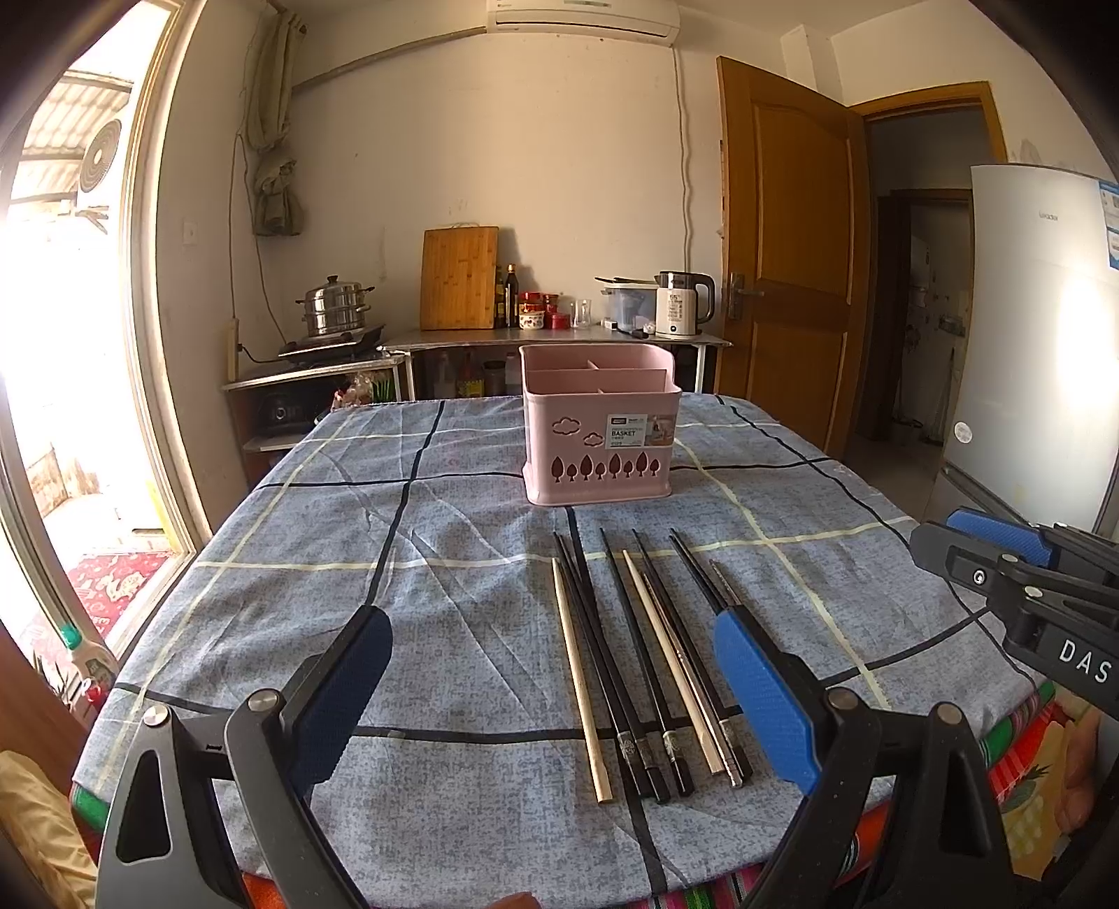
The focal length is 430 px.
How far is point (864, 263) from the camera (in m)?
1.332
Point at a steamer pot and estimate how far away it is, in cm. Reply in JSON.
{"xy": [336, 308], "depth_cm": 130.6}
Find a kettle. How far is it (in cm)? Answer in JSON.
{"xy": [682, 305], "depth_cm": 130.9}
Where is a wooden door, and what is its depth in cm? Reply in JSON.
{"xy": [791, 252], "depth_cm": 131.5}
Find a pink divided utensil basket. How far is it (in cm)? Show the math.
Position in the image: (600, 424)
Edges: (525, 425), (676, 421)
Size in pixels = sqrt((676 - 525)^2 + (425 - 421)^2) = 151 px
Physical size: about 14.5 cm
Distance from the camera = focal length * physical size / size in pixels = 430 * 14.5 / 151 = 41.3 cm
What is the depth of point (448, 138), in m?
1.311
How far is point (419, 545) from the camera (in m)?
0.350
